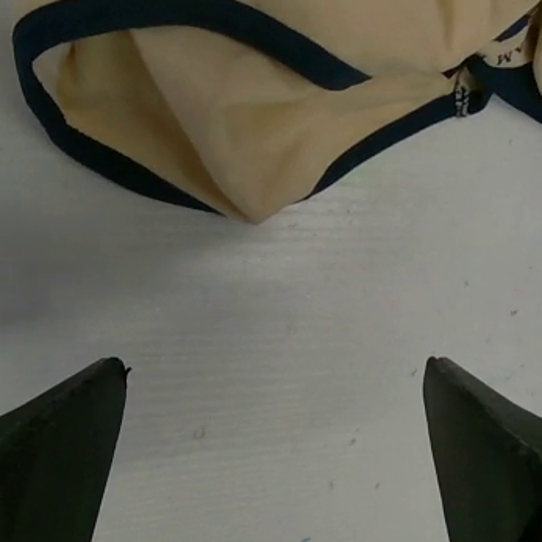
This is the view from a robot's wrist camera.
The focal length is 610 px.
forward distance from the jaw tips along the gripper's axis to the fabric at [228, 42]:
0.040 metres.
